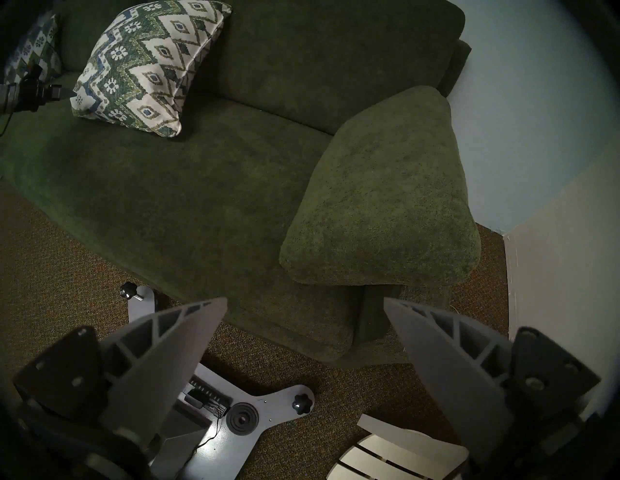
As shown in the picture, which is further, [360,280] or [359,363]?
[359,363]

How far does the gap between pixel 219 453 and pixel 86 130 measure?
1.04 m

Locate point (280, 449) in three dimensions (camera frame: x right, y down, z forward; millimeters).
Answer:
(-86, 723, 701)

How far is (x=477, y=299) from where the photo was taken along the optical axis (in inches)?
43.14

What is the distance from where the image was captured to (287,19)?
53.4 cm

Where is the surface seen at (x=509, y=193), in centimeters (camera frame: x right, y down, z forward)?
(106.7, -23.5, 108.4)

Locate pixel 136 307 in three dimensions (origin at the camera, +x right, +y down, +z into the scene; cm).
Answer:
(-59.4, 24.3, 75.7)

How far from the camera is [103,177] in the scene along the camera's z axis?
1.622 feet

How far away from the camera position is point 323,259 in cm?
34.5

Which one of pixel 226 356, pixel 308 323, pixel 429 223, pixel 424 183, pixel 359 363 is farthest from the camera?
pixel 226 356

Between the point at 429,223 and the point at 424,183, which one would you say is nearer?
the point at 429,223

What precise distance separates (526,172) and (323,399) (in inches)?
53.40

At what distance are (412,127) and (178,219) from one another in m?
0.48

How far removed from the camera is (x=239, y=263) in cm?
45.0

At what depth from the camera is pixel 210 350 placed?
32.35 inches

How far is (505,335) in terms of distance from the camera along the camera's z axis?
102.7 centimetres

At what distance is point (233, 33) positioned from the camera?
0.58 m

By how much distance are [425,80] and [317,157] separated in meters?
0.35

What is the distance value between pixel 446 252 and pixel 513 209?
1343mm

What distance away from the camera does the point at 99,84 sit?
46.1 cm

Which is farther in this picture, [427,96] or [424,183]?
[427,96]

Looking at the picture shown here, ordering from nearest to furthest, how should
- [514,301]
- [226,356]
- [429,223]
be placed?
1. [429,223]
2. [226,356]
3. [514,301]

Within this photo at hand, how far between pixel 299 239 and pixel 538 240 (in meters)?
1.40
